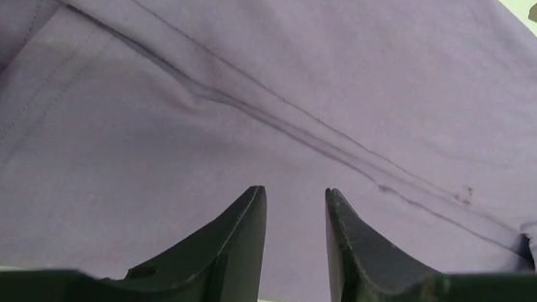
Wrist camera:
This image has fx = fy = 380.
Question: I want to know how far the cloth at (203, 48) is from the camera. Use inches. A rough figure will do. Just the number.
Answer: 7

Question: Is the robot's tool lined up with the cloth, allowing 1.3 inches of error? (Y/N)
Answer: N

